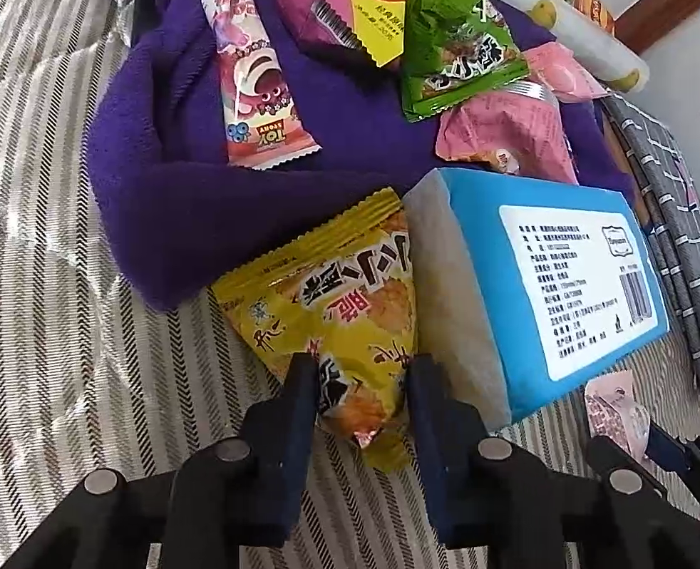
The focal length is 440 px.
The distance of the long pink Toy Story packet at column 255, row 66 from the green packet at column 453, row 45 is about 0.09 meters.
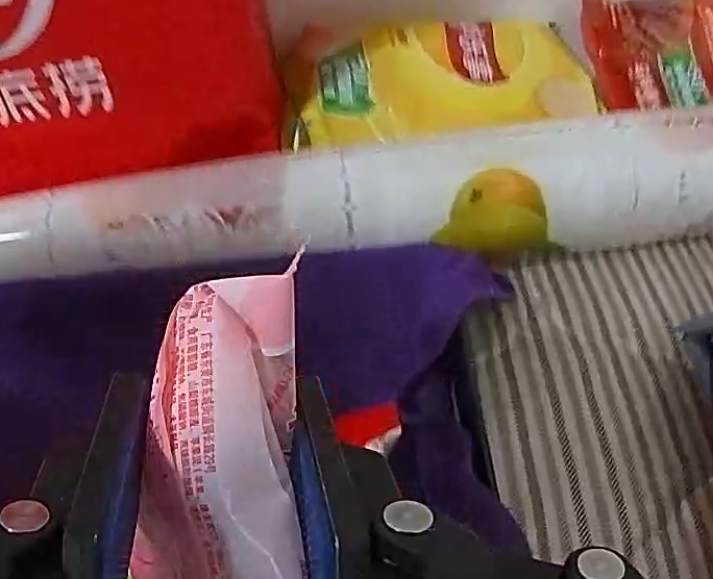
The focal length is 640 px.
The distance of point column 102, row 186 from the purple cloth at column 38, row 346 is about 0.08 meters.
